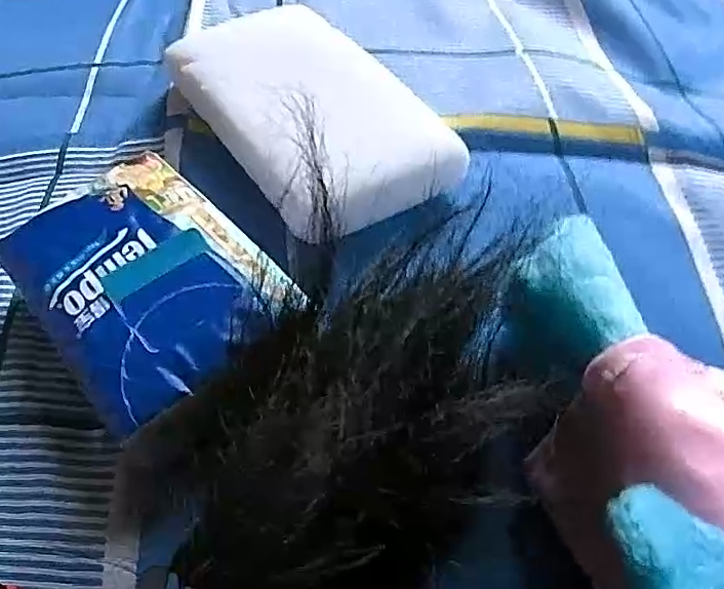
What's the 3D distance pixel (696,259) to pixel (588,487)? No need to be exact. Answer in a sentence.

My estimate is 0.11 m.

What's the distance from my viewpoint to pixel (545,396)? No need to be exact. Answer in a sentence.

I'd estimate 0.13 m.

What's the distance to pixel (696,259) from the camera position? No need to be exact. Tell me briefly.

0.19 m from the camera.

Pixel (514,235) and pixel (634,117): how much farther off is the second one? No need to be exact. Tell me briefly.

Estimated 0.04 m.

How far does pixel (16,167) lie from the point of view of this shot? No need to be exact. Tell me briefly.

About 0.19 m.

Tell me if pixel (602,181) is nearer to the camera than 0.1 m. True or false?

false

